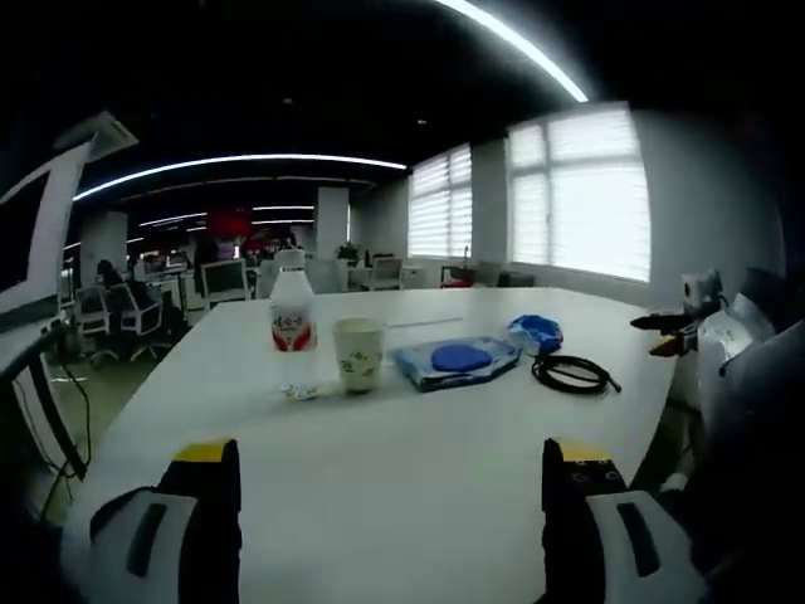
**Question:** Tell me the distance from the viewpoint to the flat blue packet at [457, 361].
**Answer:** The flat blue packet at [457, 361] sits about 0.400m away.

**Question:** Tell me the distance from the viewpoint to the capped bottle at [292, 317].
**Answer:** The capped bottle at [292, 317] sits about 0.276m away.

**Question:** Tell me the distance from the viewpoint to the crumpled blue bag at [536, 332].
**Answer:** The crumpled blue bag at [536, 332] sits about 0.483m away.

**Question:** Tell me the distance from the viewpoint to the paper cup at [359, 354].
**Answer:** The paper cup at [359, 354] sits about 0.309m away.

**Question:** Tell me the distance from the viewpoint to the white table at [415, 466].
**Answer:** The white table at [415, 466] sits about 0.207m away.

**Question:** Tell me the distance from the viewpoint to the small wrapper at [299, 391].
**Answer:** The small wrapper at [299, 391] sits about 0.305m away.

